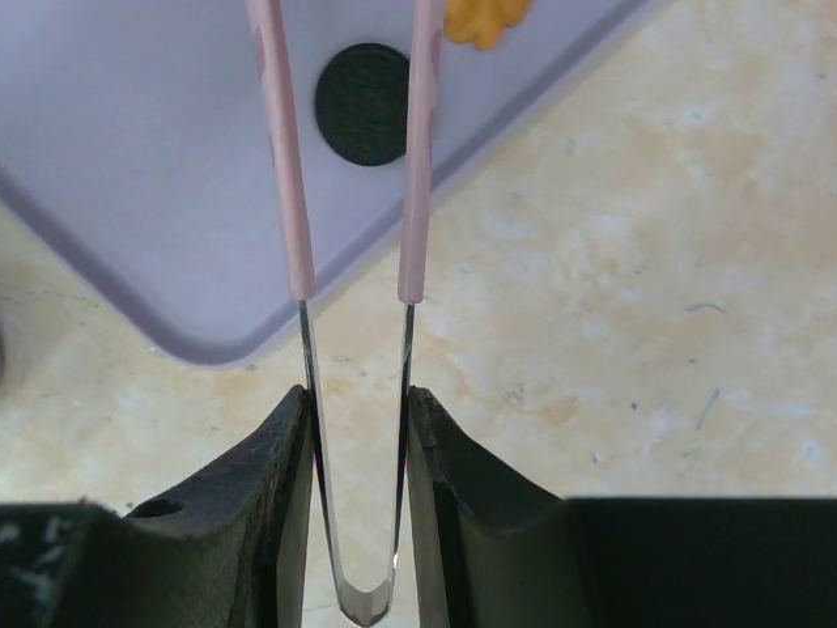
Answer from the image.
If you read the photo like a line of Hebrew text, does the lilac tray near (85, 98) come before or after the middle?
after
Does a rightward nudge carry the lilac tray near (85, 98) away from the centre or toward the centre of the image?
toward the centre
